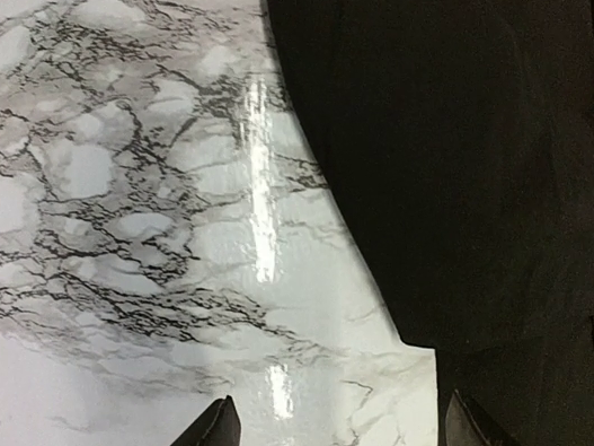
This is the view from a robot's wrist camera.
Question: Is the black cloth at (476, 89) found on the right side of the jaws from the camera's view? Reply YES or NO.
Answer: YES

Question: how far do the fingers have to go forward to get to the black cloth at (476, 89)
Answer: 4.5 in

